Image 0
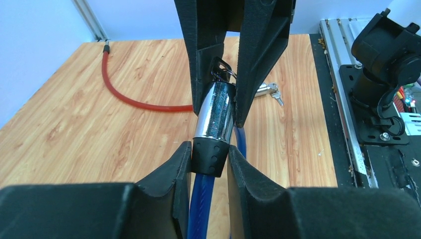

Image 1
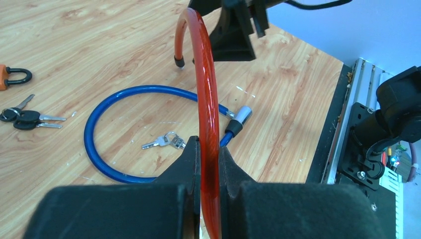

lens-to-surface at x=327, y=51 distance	25.2 in
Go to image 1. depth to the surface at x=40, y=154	10.9 in
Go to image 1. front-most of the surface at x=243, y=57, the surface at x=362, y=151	the surface at x=243, y=57
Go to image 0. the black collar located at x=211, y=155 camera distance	5.0 in
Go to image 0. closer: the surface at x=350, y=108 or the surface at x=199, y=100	the surface at x=199, y=100
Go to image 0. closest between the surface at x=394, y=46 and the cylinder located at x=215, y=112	the cylinder located at x=215, y=112
